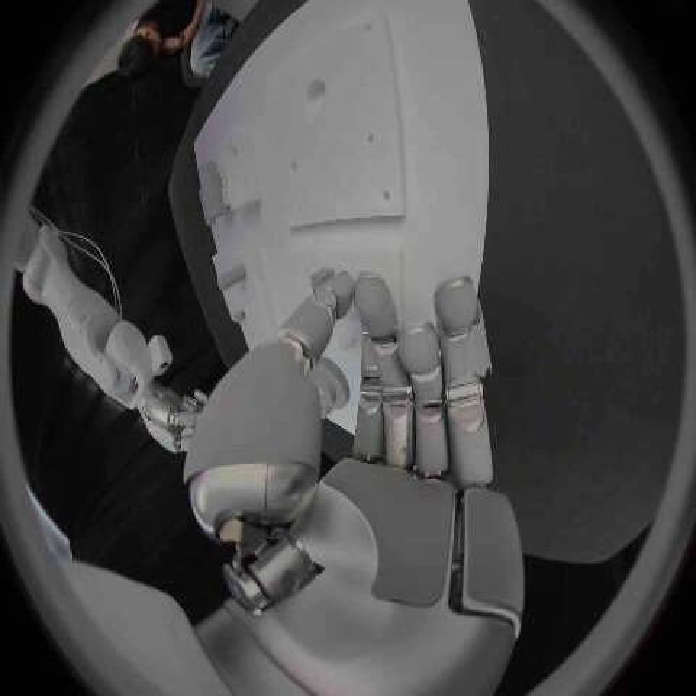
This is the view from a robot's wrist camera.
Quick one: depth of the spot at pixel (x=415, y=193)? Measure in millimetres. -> 111 mm
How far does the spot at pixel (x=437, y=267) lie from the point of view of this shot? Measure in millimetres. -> 126 mm
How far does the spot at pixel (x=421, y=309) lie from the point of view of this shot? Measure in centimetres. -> 14.6 cm
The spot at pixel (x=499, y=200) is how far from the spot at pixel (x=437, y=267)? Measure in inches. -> 2.2 in
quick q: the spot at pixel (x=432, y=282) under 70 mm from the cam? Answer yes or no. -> no
